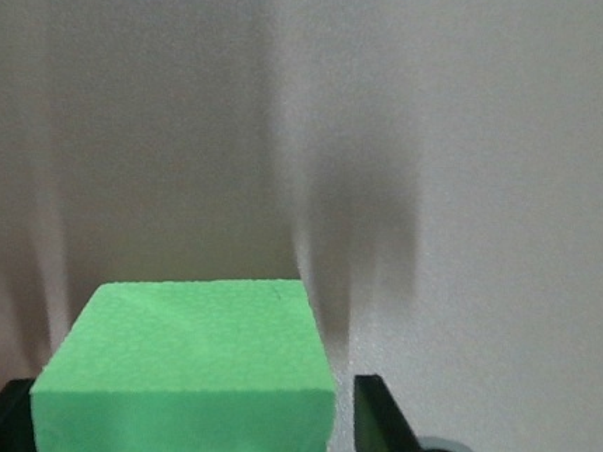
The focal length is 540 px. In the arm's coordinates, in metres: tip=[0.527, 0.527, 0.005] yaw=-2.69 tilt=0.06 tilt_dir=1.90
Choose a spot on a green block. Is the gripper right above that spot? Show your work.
Green block: pixel (183, 407)
Going straight down, the gripper lands at: (197, 383)
Gap right in the image ≈ 0.001 m
Gap up in the image ≈ 0.025 m (measured parallel to the ground, though from here the point appears below the landing spot)
Image right, in the arm's axes = (cos(yaw), sin(yaw)) = (cos(-2.69), sin(-2.69)) = (-0.900, -0.436)
Image up, in the arm's axes = (-sin(yaw), cos(yaw)) = (0.436, -0.900)
Move = gap right * image right + gap up * image up = 0.001 * (-0.900, -0.436) + 0.025 * (0.436, -0.900) = (0.010, -0.023) m
New position = tip + move = (0.527, 0.527) + (0.010, -0.023) = (0.537, 0.504) m
Length of the move = sqrt(0.010^2 + (-0.023)^2) = 0.025 m
Lined up (within 0.02 m)? 0.025 >= 0.02, so no
